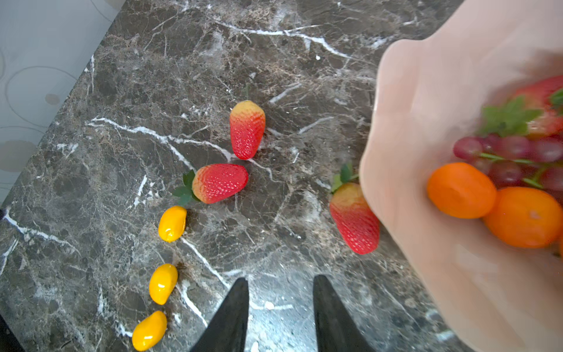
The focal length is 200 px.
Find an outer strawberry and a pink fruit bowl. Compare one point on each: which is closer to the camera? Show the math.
Outer strawberry: at (220, 180), depth ≈ 20.7 cm
Pink fruit bowl: at (493, 285), depth ≈ 14.3 cm
Compare the depths: 14.3 < 20.7
Closer: pink fruit bowl
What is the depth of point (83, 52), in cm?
36.9
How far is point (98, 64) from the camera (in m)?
0.32
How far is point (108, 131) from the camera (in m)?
0.29
